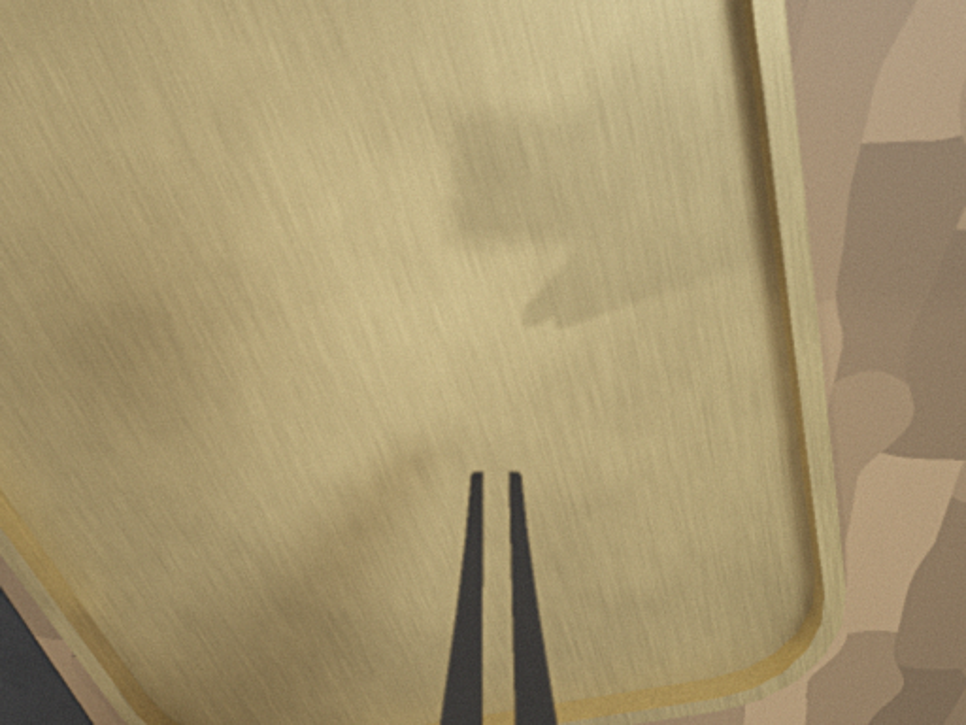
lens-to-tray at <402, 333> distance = 0.203 m
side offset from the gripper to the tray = left: 0.025 m
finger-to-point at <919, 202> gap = 0.122 m
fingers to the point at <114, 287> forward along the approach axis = 0.054 m
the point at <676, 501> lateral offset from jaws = right: 0.054 m
